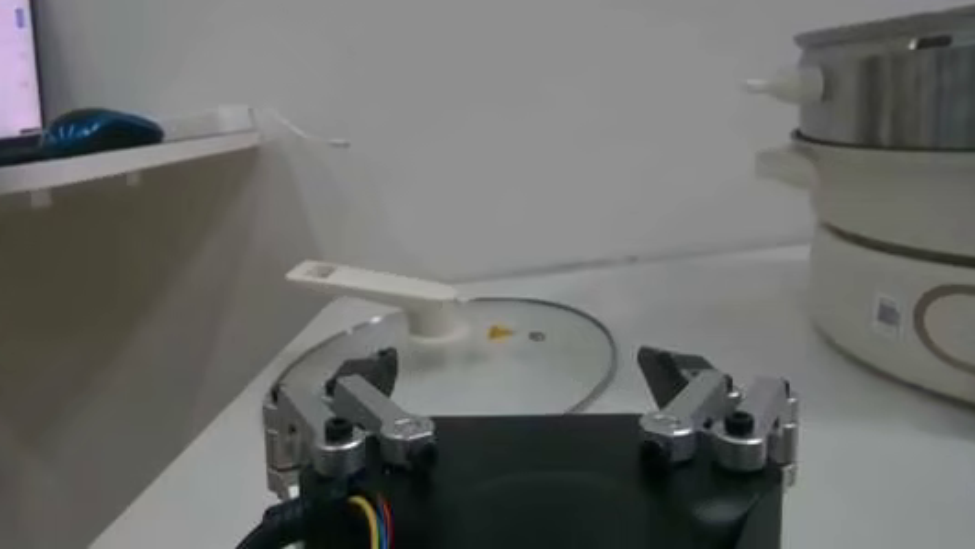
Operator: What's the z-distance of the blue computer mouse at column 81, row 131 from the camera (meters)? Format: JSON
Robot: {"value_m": 0.487}
